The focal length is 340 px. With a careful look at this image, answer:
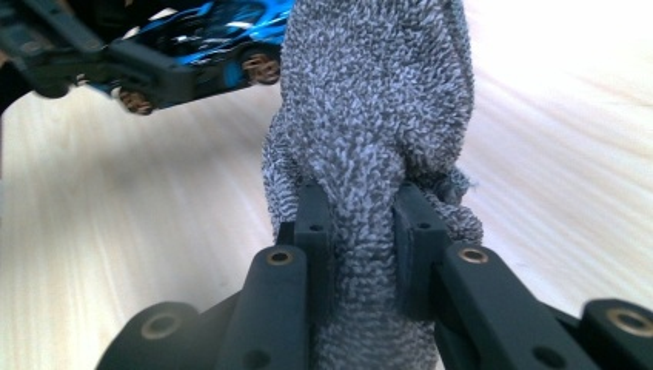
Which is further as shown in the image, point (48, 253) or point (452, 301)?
point (48, 253)

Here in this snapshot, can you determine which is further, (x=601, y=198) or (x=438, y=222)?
(x=601, y=198)

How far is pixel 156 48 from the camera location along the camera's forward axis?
185 millimetres

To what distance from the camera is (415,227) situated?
2.98 inches

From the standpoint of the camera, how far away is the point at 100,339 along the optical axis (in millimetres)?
202

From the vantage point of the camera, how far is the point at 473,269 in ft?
0.216

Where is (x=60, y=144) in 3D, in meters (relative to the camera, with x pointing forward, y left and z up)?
(0.338, 0.270, 0.041)

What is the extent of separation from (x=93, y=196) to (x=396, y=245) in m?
0.288

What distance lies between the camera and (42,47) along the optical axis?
153mm

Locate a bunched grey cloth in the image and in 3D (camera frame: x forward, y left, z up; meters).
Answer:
[378,99], at (0.093, -0.014, 0.024)

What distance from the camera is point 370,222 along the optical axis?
0.290 feet

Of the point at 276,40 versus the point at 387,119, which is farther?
the point at 276,40

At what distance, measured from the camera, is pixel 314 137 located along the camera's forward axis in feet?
0.327

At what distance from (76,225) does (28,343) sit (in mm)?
85

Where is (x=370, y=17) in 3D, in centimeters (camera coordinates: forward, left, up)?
(9.5, -1.3, 4.7)

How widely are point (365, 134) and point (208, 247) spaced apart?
16.2 cm

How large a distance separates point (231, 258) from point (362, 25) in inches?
6.33

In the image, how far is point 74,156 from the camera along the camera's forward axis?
0.319m
